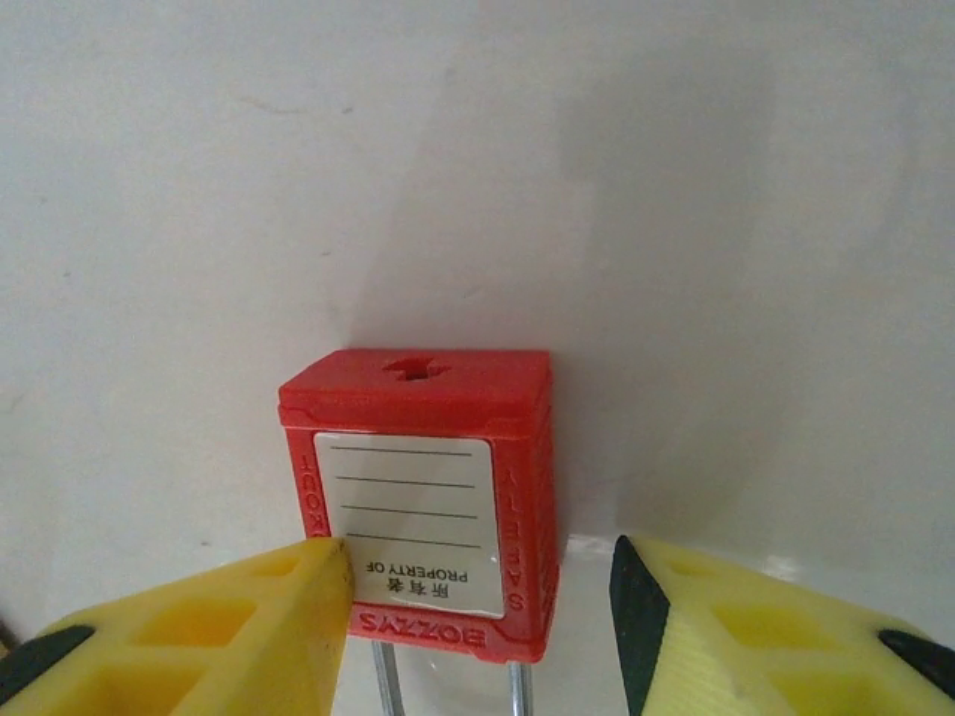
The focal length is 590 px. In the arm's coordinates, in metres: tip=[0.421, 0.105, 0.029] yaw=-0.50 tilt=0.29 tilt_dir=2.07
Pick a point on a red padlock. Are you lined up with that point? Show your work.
Red padlock: at (426, 478)
Spot straight below the gripper: (483, 567)
Error right in the image ≈ -0.007 m
Error up in the image ≈ 0.019 m
Image right, in the arm's axes = (cos(yaw), sin(yaw)) = (cos(-0.50), sin(-0.50)) = (0.878, -0.479)
Image up, in the arm's axes = (-sin(yaw), cos(yaw)) = (0.479, 0.878)
Move = error right · image right + error up · image up = -0.007 · (0.878, -0.479) + 0.019 · (0.479, 0.878) = (0.003, 0.020) m
Target = tip + move = (0.421, 0.105) + (0.003, 0.020) = (0.424, 0.125) m
Distance to move = √(0.003² + 0.020²) = 0.02022 m
Lined up (within 0.02 m)? 0.02022 ≥ 0.02, so no
